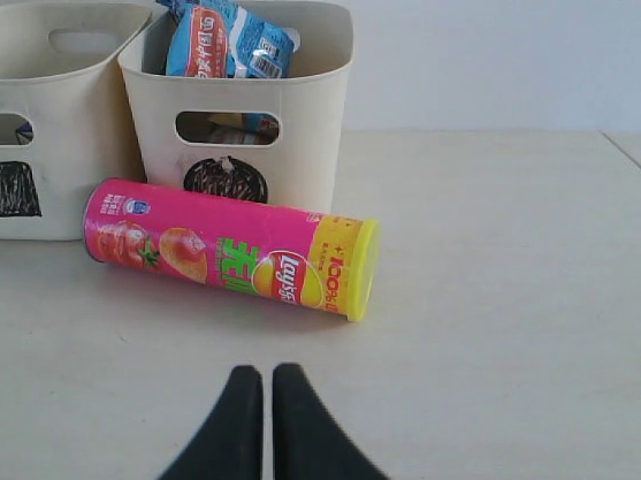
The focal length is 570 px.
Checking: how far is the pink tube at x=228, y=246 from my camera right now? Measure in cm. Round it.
39cm
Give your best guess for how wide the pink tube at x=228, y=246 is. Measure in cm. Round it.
6cm
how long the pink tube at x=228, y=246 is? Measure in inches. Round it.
8in
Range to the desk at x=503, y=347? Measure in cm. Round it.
38cm
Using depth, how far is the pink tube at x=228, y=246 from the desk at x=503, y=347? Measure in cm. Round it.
19cm
